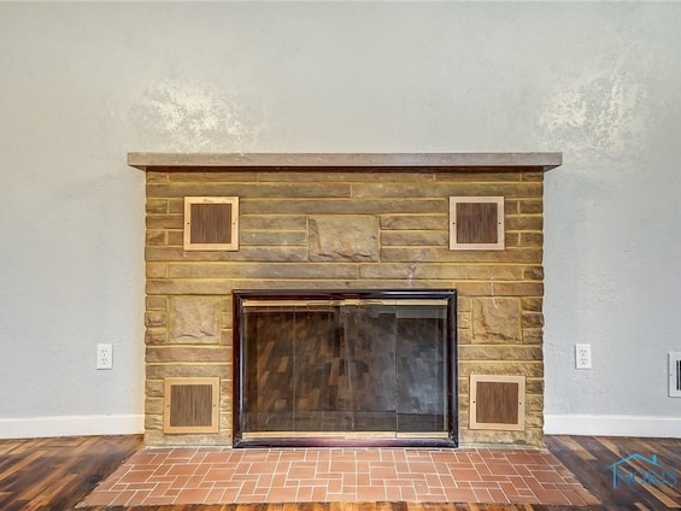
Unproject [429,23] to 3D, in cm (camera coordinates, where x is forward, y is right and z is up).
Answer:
(245, 48, 126)

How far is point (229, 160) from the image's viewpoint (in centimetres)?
219

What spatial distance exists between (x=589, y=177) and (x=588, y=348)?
921 mm

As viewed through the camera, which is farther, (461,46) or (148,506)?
(461,46)

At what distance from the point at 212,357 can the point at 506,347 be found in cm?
147

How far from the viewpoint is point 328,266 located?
228 cm

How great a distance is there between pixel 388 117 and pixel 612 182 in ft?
4.11

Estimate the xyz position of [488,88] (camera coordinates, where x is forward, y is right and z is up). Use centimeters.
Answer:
(243, 80, 90)

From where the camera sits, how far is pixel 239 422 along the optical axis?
227 centimetres

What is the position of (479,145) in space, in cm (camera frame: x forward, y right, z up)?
(244, 75, 60)

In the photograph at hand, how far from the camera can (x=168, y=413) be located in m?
2.29

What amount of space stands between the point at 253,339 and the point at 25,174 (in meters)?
1.52

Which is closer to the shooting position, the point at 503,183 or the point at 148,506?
the point at 148,506

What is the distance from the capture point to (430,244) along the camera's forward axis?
226cm

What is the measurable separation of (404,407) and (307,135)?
1.51 meters

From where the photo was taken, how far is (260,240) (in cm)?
229

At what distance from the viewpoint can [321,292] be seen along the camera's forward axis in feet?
7.42

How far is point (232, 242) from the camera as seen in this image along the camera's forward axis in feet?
7.49

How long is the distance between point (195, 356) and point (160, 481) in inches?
22.4

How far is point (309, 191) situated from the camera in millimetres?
2285

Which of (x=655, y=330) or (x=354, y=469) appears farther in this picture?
(x=655, y=330)
